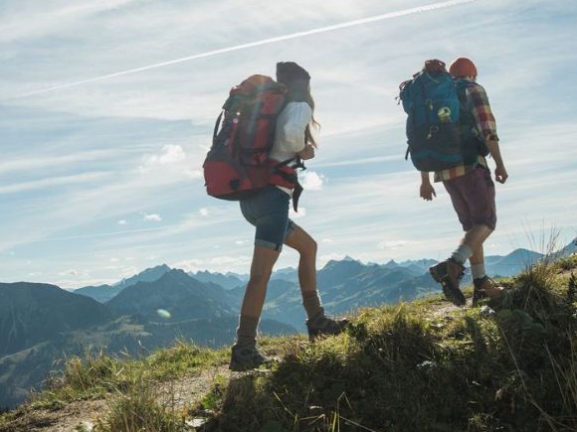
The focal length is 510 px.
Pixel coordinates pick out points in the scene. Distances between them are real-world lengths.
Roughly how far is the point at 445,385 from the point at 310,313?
2.49 meters

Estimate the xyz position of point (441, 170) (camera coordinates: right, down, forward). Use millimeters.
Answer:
(2097, -650, 7637)

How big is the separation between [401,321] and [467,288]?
5.62 meters

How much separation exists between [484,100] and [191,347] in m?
6.22

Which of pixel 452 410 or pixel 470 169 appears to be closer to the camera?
pixel 452 410

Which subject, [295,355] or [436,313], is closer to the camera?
[295,355]

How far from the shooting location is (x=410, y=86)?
25.4 feet

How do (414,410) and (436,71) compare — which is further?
(436,71)

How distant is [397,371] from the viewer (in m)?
4.76

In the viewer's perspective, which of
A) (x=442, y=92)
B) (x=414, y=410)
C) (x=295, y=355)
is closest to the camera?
(x=414, y=410)

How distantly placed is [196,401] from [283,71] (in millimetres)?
3800

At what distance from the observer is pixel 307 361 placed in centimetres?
506

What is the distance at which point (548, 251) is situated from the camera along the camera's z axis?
7.20 m

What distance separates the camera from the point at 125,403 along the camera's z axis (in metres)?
4.22

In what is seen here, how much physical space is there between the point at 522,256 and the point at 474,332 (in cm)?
291

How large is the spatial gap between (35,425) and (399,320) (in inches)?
158

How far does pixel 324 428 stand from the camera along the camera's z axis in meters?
4.12

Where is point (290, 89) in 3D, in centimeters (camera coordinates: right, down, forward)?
(1, -146, 598)

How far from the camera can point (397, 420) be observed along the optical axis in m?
4.24

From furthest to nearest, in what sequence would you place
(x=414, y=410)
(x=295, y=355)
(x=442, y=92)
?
(x=442, y=92), (x=295, y=355), (x=414, y=410)

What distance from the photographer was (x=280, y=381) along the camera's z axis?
191 inches

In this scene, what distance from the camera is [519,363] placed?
4695 millimetres

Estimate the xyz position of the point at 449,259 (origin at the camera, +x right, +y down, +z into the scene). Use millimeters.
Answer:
(2174, 600, 7574)
